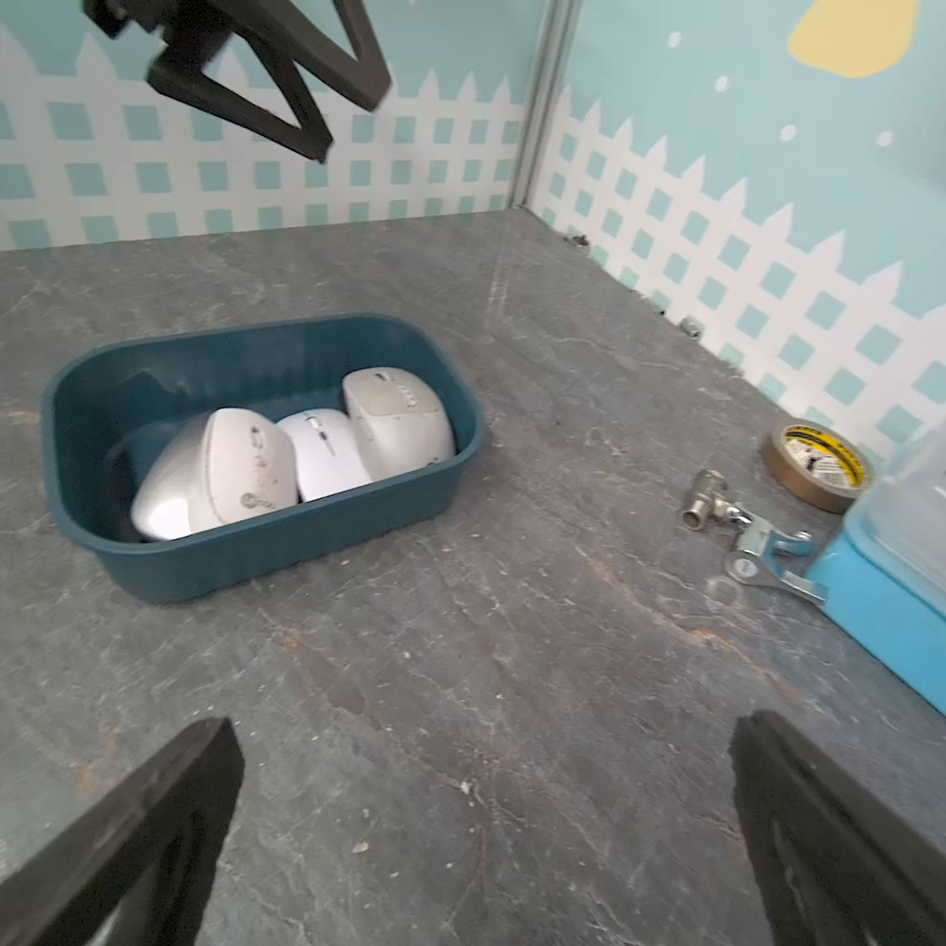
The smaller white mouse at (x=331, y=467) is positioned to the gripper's left.
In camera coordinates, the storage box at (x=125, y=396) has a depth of 36 cm.
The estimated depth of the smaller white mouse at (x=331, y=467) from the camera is 36 cm.
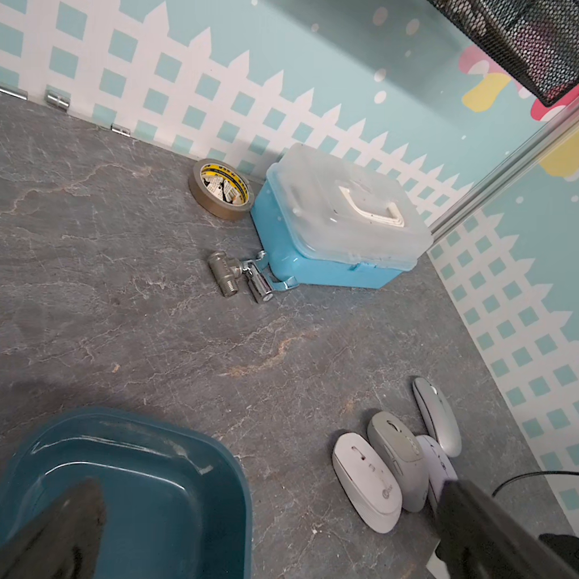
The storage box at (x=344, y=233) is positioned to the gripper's right.
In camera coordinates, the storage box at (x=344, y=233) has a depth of 50 cm.
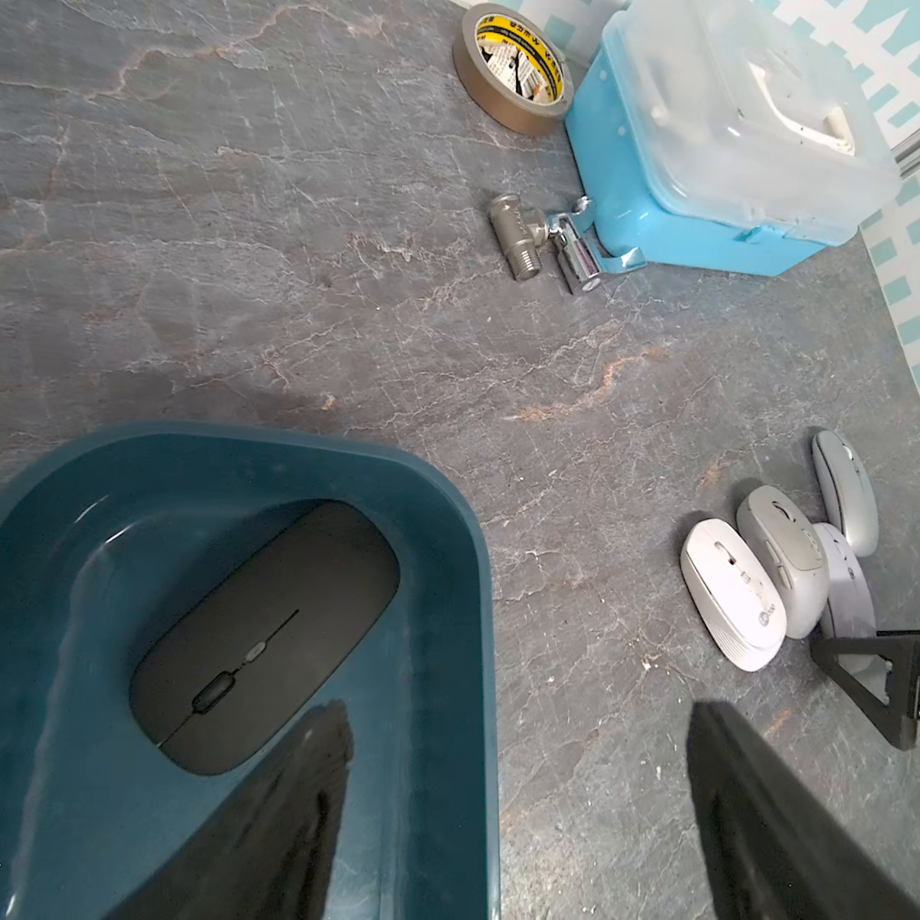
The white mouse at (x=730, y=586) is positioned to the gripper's right.
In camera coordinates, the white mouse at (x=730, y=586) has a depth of 34 cm.
